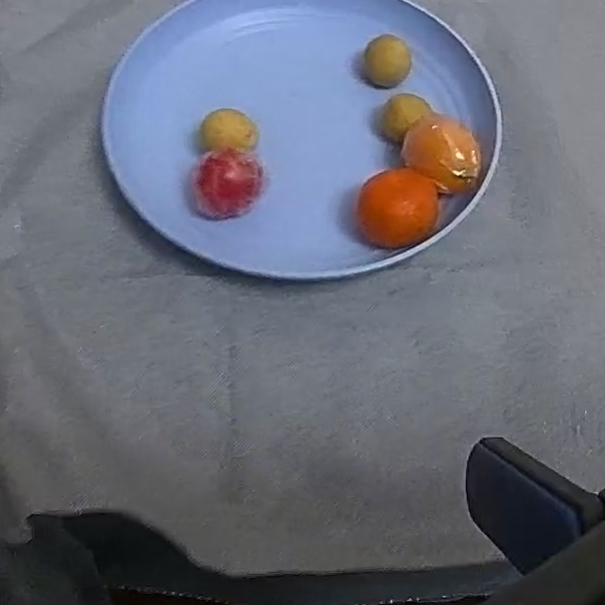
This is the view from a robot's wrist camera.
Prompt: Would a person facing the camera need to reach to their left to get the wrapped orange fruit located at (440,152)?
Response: yes

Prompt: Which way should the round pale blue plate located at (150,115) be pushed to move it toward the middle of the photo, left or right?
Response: right

